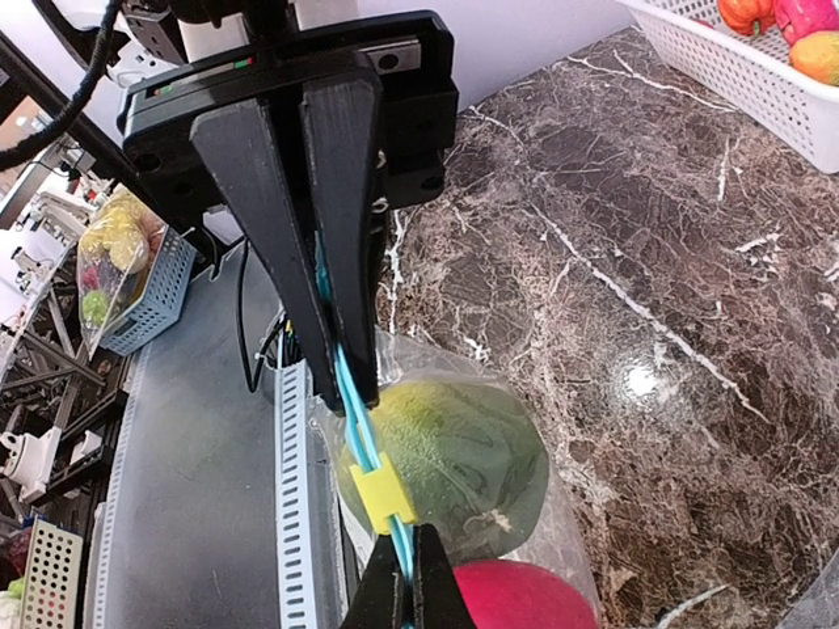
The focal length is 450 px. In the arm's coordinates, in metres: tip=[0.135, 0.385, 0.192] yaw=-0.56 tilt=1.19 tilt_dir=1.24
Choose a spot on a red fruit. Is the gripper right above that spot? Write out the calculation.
Red fruit: pixel (507, 595)
Spot straight below the gripper: (484, 563)
Error right in the picture ≈ 0.008 m
Error up in the picture ≈ -0.011 m
Picture right, in the arm's axes = (cos(yaw), sin(yaw)) = (cos(-0.56), sin(-0.56)) = (0.847, -0.531)
Picture up, in the arm's axes = (-sin(yaw), cos(yaw)) = (0.531, 0.847)
Move = error right × picture right + error up × picture up = 0.008 × (0.847, -0.531) + (-0.011) × (0.531, 0.847) = (0.001, -0.014) m
Target = tip + move = (0.135, 0.385) + (0.001, -0.014) = (0.136, 0.371) m
Length of the move = √(0.001² + (-0.014)²) = 0.014 m
Lined up (within 0.02 m)? 0.014 < 0.02, so yes
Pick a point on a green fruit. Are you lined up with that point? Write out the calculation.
Green fruit: pixel (464, 446)
Spot straight below the gripper: (484, 563)
Error right in the picture ≈ 0.004 m
Error up in the picture ≈ 0.033 m
Picture right, in the arm's axes = (cos(yaw), sin(yaw)) = (cos(-0.56), sin(-0.56)) = (0.847, -0.531)
Picture up, in the arm's axes = (-sin(yaw), cos(yaw)) = (0.531, 0.847)
Move = error right × picture right + error up × picture up = 0.004 × (0.847, -0.531) + 0.033 × (0.531, 0.847) = (0.021, 0.026) m
Target = tip + move = (0.135, 0.385) + (0.021, 0.026) = (0.156, 0.411) m
Length of the move = √(0.021² + 0.026²) = 0.033 m
Lined up (within 0.02 m)? 0.033 ≥ 0.02, so no
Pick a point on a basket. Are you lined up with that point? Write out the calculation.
Basket: pixel (750, 72)
Spot straight below the gripper: (484, 563)
Error right in the picture ≈ 0.255 m
Error up in the picture ≈ 0.291 m
Picture right, in the arm's axes = (cos(yaw), sin(yaw)) = (cos(-0.56), sin(-0.56)) = (0.847, -0.531)
Picture up, in the arm's axes = (-sin(yaw), cos(yaw)) = (0.531, 0.847)
Move = error right × picture right + error up × picture up = 0.255 × (0.847, -0.531) + 0.291 × (0.531, 0.847) = (0.371, 0.111) m
Target = tip + move = (0.135, 0.385) + (0.371, 0.111) = (0.506, 0.496) m
Length of the move = √(0.371² + 0.111²) = 0.387 m
Lined up (within 0.02 m)? 0.387 ≥ 0.02, so no
